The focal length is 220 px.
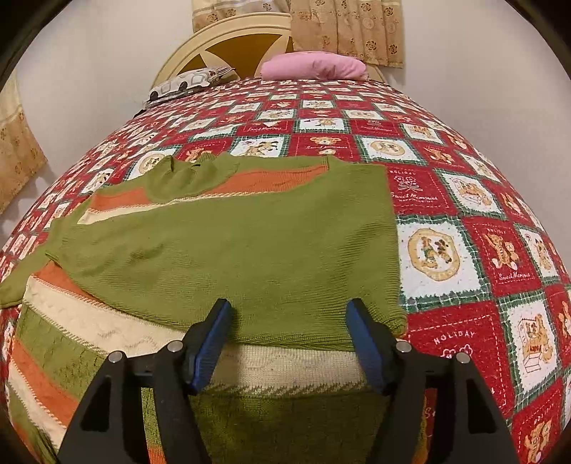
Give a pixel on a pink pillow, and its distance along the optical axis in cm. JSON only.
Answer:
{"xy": [314, 64], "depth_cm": 75.4}

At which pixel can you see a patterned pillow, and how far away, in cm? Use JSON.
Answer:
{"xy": [186, 83], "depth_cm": 93.3}

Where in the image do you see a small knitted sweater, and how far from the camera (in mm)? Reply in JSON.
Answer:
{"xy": [232, 243], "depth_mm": 150}

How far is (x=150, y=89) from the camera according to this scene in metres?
1.182

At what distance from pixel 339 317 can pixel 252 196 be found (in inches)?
4.97

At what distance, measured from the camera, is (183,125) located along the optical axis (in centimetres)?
43.3

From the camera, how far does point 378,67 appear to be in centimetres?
102.8

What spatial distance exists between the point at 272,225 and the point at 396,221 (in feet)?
0.329

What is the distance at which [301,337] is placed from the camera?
105 mm

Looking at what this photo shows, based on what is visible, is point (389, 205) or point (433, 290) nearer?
point (433, 290)

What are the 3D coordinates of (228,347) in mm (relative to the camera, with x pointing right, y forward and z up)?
(-31, 105, -53)

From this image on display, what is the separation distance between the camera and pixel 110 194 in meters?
0.234

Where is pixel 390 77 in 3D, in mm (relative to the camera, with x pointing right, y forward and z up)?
(734, 1080, 1196)

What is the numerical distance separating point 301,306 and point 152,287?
0.331ft

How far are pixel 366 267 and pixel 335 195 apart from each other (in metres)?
0.069

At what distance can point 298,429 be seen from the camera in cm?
7.4

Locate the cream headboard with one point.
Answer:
(228,39)

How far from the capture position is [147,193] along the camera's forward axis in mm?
221

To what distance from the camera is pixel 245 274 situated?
13.2cm

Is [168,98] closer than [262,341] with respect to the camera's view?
No

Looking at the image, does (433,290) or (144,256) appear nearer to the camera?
(433,290)
